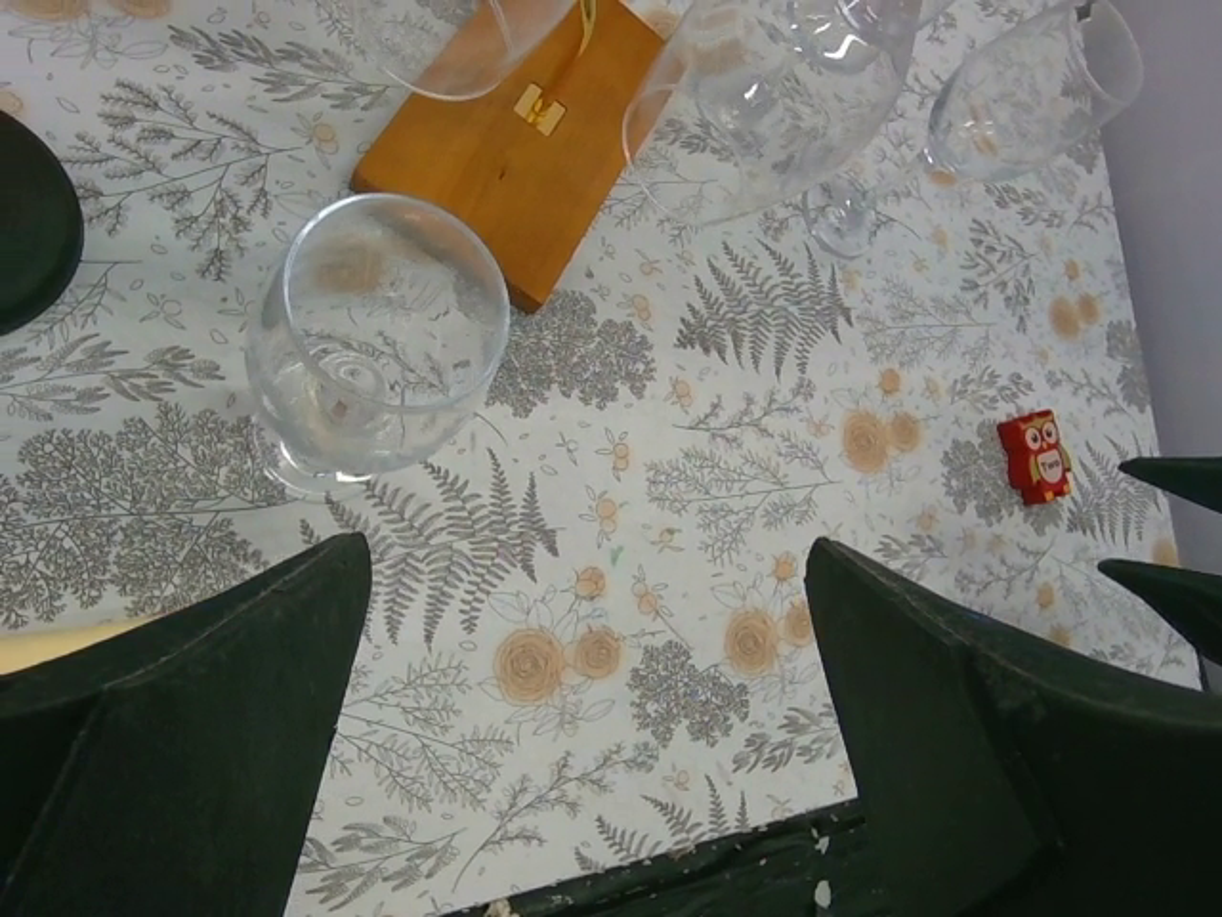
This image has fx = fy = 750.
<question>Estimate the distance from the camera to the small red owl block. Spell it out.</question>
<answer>Fifty-nine centimetres.</answer>
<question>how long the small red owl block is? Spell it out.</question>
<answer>Seven centimetres.</answer>
